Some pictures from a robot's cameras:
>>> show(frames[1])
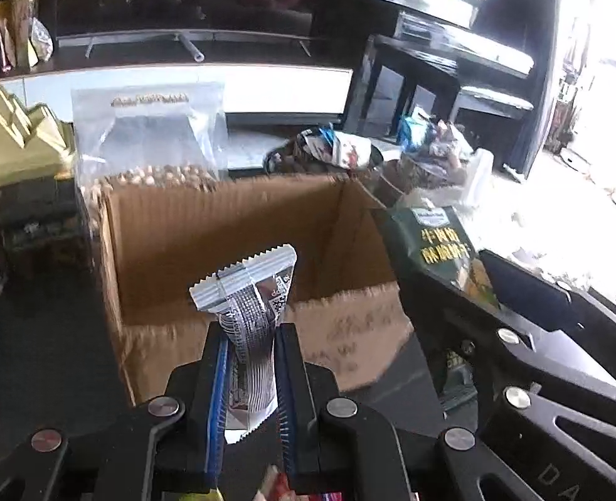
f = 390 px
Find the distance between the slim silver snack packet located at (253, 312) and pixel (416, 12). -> My estimate is 161.1 centimeters.
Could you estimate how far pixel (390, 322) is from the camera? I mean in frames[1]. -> 27.1 centimeters from the camera.
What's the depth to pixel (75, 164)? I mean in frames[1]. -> Roughly 40.9 centimeters.
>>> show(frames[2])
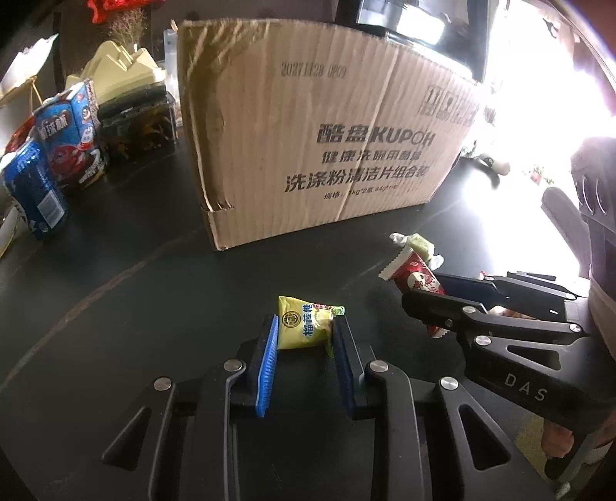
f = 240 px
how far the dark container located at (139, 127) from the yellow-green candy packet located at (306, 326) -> About 30.9 centimeters apart.
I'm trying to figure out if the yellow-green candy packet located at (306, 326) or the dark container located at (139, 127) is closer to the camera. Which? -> It looks like the yellow-green candy packet is nearer.
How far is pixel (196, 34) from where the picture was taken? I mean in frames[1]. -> Close to 140.1 centimeters.
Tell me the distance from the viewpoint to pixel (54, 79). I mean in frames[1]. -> Maybe 99.7 centimeters.
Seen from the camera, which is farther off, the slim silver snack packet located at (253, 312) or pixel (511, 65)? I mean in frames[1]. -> Pixel (511, 65).
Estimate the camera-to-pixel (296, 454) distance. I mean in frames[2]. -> Roughly 10.0 centimeters.
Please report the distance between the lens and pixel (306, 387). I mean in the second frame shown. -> Approximately 12.5 centimeters.
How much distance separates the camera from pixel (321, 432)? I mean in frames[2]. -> Pixel (321, 432) sits about 10.9 centimeters away.
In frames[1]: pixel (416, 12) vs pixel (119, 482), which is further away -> Pixel (416, 12) is the farther one.
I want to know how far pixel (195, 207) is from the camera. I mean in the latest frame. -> Estimated at 19.3 centimeters.
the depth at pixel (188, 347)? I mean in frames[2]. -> 12.7 centimeters.
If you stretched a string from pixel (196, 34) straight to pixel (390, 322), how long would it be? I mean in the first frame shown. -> It's about 157.5 centimeters.
